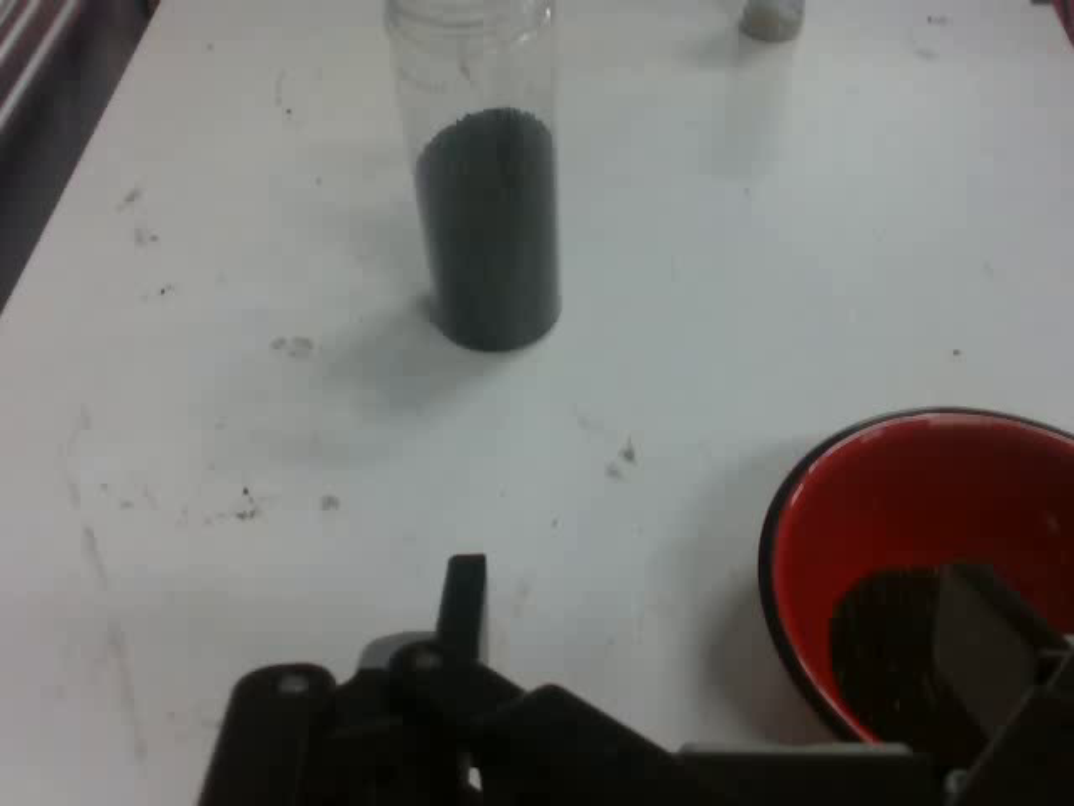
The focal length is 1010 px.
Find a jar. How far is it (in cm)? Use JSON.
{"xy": [472, 59], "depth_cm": 36.7}
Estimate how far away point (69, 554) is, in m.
0.429
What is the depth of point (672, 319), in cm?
50.1
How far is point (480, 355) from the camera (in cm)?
49.2
